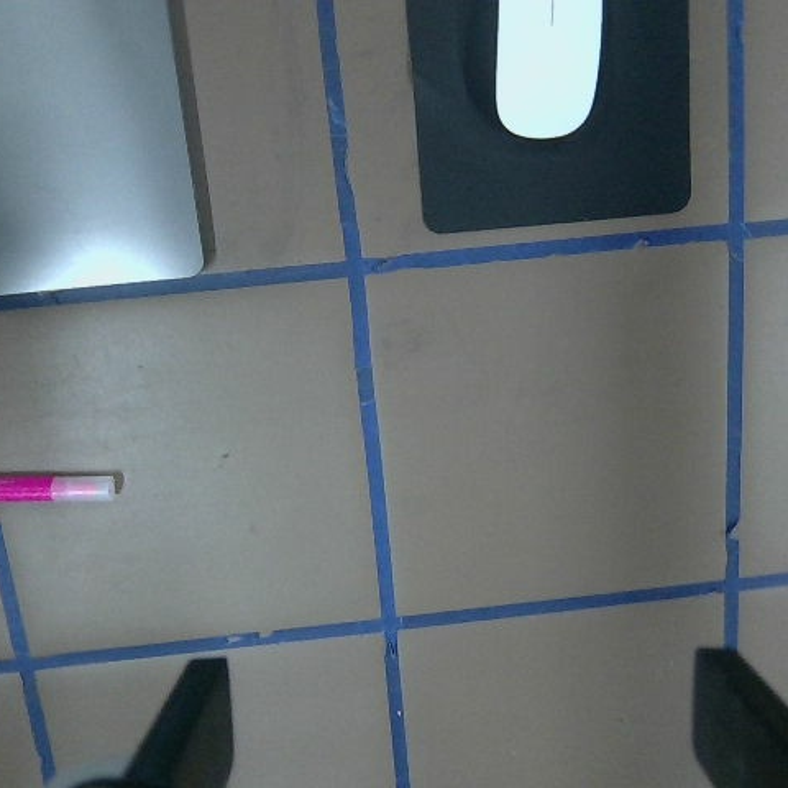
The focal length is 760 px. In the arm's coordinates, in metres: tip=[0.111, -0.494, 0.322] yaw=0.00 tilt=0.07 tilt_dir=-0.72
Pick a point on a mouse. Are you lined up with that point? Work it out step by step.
Mouse: at (549, 40)
Spot straight below the gripper: (392, 403)
Error right in the image ≈ 0.091 m
Error up in the image ≈ 0.207 m
Image right, in the arm's axes = (cos(yaw), sin(yaw)) = (cos(0.00), sin(0.00)) = (1.000, 0.000)
Image up, in the arm's axes = (-sin(yaw), cos(yaw)) = (0.000, 1.000)
Move = error right * image right + error up * image up = 0.091 * (1.000, 0.000) + 0.207 * (0.000, 1.000) = (0.091, 0.207) m
Target = tip + move = (0.111, -0.494) + (0.091, 0.207) = (0.202, -0.287) m
Length of the move = sqrt(0.091^2 + 0.207^2) = 0.226 m
Lined up (within 0.02 m)? 0.226 >= 0.02, so no
